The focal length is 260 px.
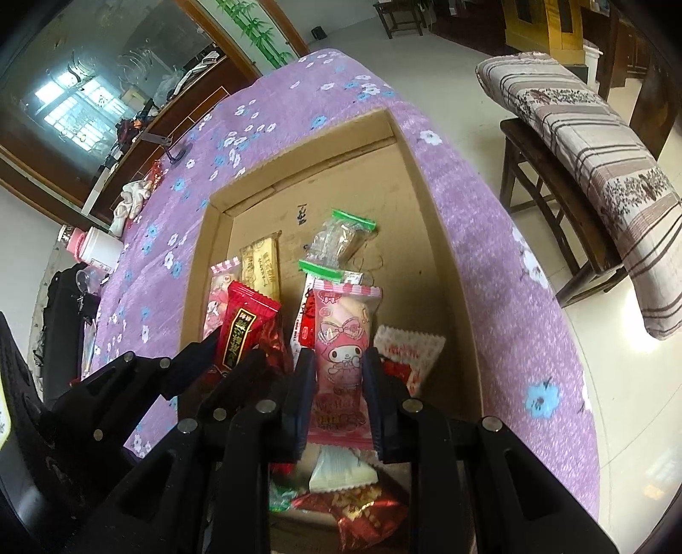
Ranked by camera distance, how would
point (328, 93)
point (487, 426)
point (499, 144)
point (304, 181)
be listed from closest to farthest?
point (487, 426), point (304, 181), point (328, 93), point (499, 144)

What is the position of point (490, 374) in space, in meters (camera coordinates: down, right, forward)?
(0.047, 0.081, 0.118)

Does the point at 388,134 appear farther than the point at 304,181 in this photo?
No

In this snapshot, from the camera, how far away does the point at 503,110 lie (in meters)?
0.987

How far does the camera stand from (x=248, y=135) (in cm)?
35.4

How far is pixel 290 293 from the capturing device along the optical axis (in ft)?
0.633

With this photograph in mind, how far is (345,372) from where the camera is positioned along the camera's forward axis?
4.74 inches

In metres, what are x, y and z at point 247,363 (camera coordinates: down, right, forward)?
(0.042, -0.050, 0.132)

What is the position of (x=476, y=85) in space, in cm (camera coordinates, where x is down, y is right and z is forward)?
(-127.8, 87.9, 112.5)

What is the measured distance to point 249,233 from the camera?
248mm

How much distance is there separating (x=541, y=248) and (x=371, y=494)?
974 millimetres

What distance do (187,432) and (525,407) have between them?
153mm

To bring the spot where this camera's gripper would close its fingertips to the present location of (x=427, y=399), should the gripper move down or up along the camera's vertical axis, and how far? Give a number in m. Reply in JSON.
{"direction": "down", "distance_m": 0.025}

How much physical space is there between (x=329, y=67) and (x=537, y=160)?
1.521ft

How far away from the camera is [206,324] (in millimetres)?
206

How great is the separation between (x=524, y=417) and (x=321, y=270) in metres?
0.150

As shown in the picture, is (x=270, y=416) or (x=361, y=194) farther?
(x=361, y=194)

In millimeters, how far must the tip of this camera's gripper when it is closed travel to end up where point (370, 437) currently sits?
43

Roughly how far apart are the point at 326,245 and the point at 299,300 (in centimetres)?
4.6

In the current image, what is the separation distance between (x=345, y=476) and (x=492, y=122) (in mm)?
1533

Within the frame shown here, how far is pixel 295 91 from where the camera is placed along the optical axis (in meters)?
0.358

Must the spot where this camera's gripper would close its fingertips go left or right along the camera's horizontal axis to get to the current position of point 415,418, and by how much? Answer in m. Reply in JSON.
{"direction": "right", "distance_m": 0.023}

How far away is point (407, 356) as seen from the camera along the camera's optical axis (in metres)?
0.133

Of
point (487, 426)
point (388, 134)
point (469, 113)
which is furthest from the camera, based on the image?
point (469, 113)

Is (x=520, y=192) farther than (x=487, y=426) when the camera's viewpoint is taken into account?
Yes

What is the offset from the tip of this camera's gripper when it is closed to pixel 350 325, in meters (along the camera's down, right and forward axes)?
(-0.016, 0.005, 0.005)

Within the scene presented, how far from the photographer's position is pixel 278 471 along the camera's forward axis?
0.435ft
